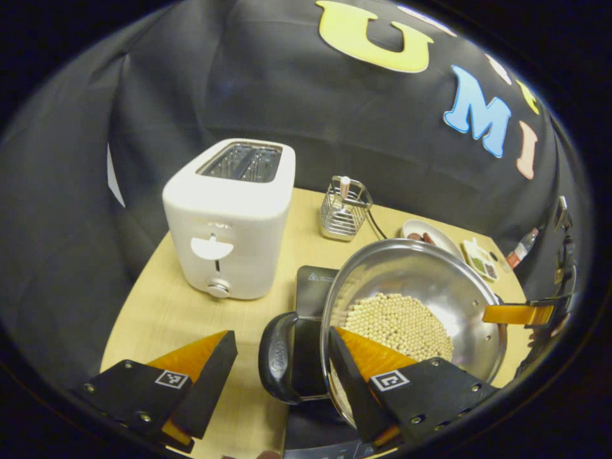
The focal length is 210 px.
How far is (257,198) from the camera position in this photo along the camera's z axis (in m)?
0.18

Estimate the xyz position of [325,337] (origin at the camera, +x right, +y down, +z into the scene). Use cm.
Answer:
(1.7, 9.1, 13.2)

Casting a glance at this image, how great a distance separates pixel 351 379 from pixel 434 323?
244 millimetres

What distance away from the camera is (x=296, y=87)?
393mm

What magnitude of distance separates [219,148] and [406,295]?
0.39 m

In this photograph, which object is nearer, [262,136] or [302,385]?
[302,385]

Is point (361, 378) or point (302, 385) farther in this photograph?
point (302, 385)

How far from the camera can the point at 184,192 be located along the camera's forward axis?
0.17 metres

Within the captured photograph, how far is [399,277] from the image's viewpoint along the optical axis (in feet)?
0.88

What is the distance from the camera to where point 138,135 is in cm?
38.8

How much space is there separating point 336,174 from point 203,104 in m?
0.43

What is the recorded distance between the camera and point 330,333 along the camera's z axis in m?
0.14

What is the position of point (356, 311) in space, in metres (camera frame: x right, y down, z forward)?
(0.066, 0.115, 0.234)

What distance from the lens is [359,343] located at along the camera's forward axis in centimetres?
11.7

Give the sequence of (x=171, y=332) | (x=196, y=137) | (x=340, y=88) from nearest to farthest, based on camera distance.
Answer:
(x=171, y=332) < (x=340, y=88) < (x=196, y=137)

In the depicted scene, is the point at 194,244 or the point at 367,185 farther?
the point at 367,185

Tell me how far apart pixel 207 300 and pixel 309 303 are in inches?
5.67

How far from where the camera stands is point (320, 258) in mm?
375

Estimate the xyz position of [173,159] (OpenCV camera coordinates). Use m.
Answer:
(-0.378, -0.237, 0.472)

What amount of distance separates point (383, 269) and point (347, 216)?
0.588ft

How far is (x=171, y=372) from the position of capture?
6.3 centimetres

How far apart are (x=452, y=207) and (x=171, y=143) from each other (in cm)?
99.6

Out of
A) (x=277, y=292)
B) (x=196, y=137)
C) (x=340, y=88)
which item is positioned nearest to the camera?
(x=277, y=292)
